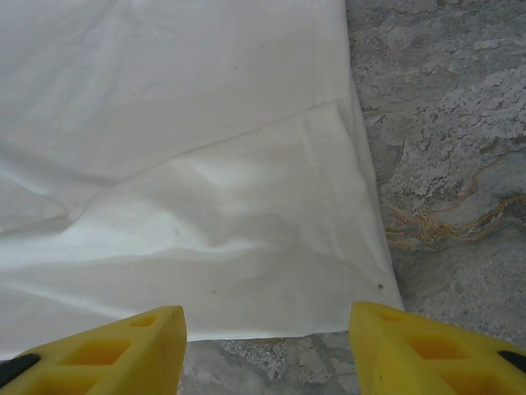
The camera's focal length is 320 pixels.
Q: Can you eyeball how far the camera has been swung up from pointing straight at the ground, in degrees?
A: 24
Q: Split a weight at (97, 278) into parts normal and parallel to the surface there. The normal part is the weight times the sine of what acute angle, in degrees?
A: 89
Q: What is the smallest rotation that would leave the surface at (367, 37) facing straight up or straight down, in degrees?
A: 0
